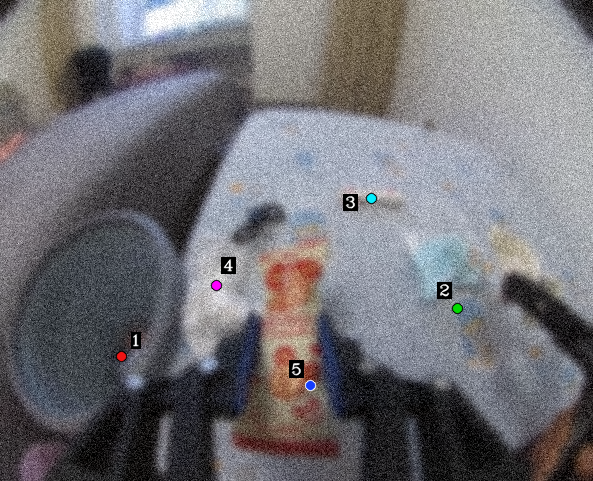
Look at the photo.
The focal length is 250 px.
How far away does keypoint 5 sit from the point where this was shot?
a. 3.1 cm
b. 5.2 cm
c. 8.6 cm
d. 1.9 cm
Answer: c
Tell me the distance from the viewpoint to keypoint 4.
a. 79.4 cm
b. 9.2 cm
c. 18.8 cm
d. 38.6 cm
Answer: c
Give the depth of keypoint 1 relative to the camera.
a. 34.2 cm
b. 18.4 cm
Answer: a
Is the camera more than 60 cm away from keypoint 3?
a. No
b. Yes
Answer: a
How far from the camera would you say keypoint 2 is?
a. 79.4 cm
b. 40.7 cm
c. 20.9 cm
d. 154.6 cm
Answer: c
